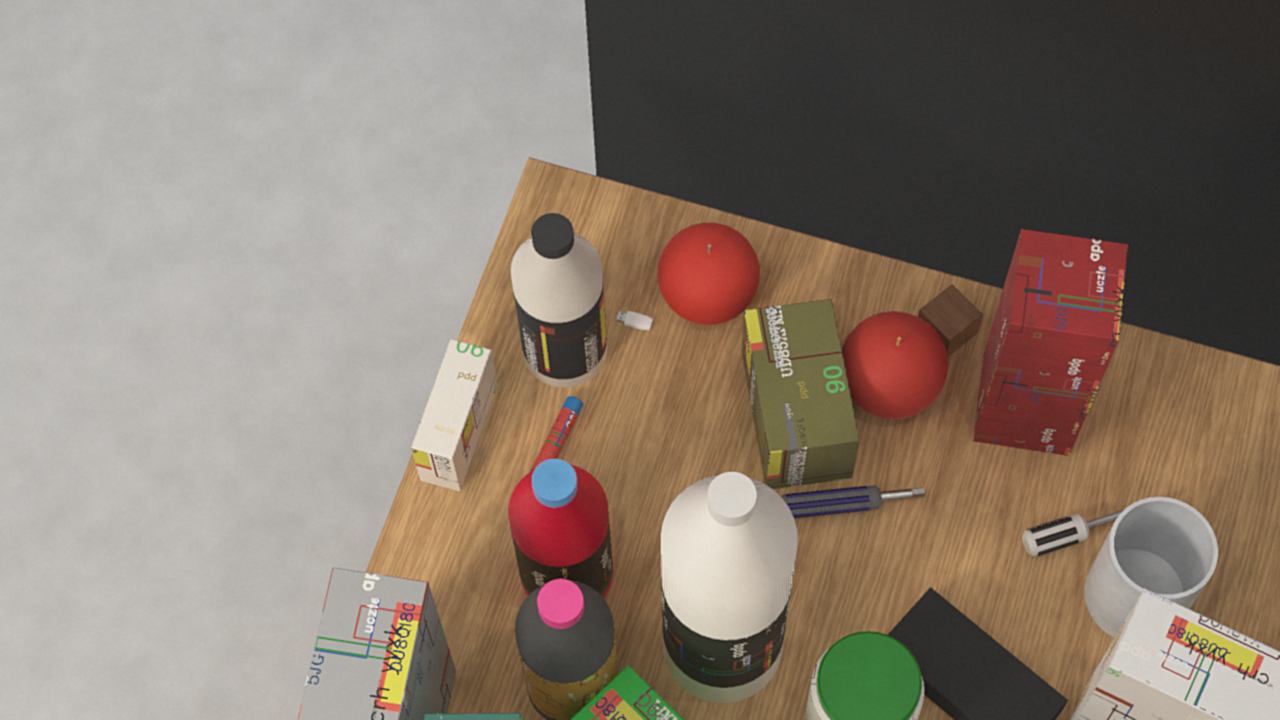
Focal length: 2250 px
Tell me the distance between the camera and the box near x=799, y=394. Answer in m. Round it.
1.7 m
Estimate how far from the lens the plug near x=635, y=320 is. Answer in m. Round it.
1.8 m
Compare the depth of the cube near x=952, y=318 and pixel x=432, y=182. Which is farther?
pixel x=432, y=182
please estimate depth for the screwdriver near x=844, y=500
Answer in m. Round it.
1.7 m
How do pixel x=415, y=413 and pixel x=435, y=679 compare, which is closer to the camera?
pixel x=435, y=679
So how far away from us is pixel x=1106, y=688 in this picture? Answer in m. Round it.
1.5 m
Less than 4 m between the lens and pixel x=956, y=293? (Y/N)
Y
